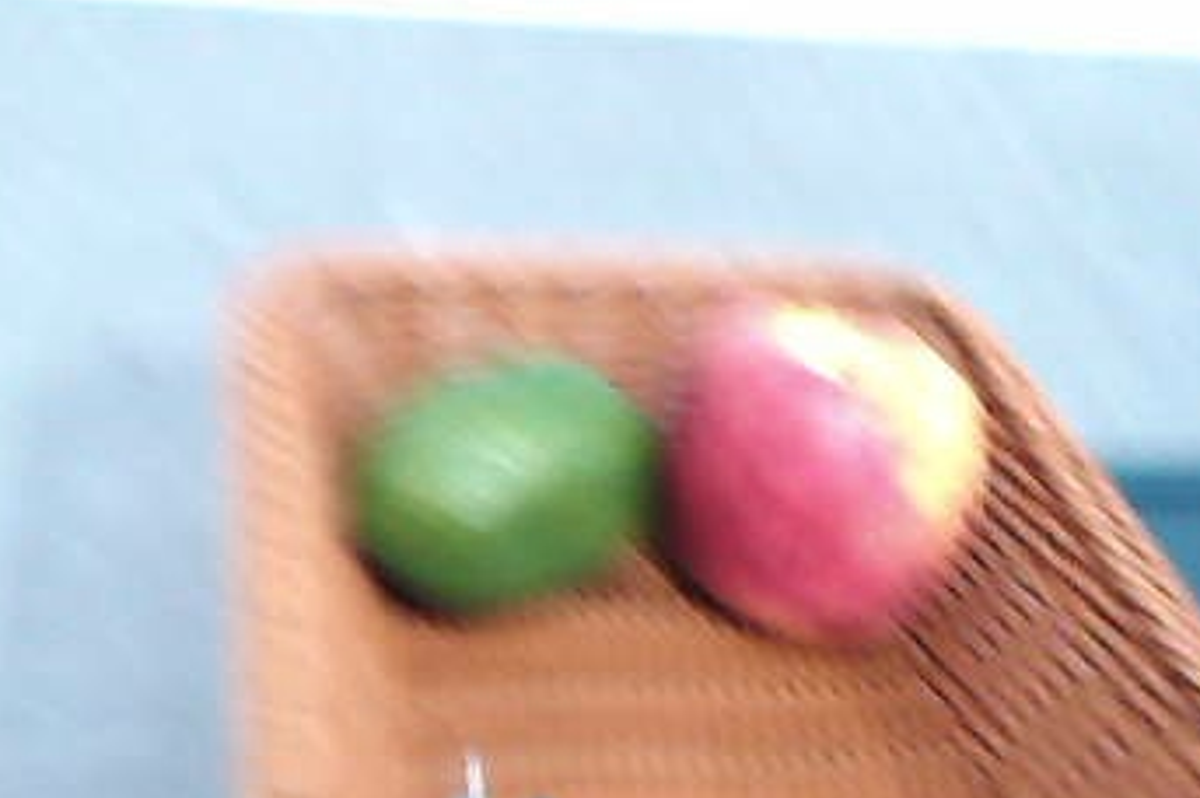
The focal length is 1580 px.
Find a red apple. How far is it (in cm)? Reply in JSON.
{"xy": [830, 456], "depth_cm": 34.7}
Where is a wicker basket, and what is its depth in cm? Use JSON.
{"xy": [1065, 694], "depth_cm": 34.7}
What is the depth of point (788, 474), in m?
0.350
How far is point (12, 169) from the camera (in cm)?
55.7
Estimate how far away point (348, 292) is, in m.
0.400
